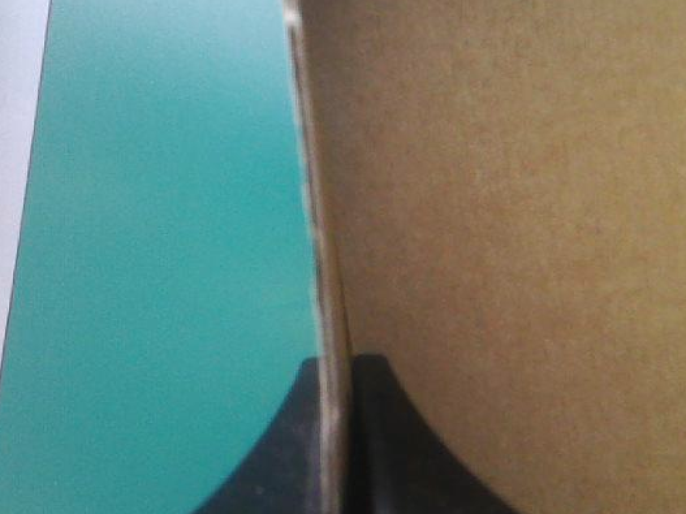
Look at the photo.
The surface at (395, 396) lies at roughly 10.0 cm from the camera.
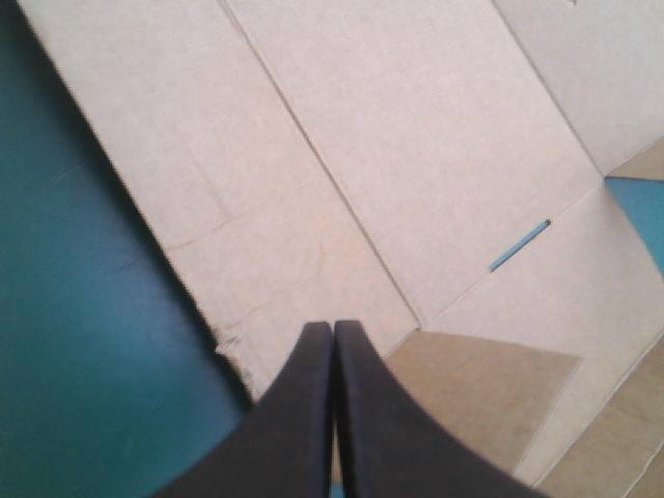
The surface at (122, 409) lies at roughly 21.9 cm from the camera.
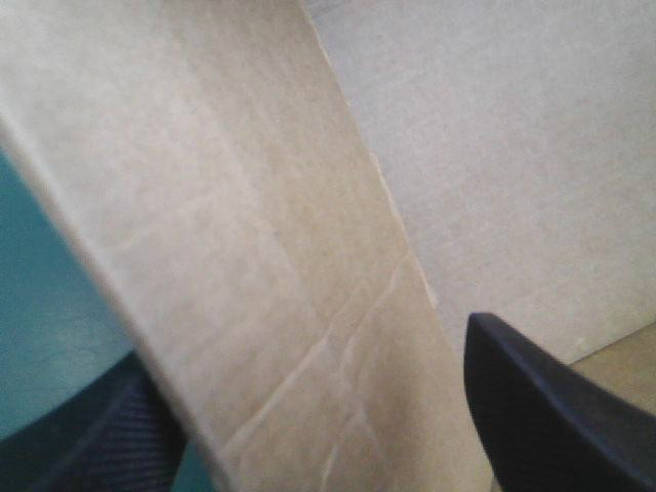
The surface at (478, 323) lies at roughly 10.9 cm from the camera.
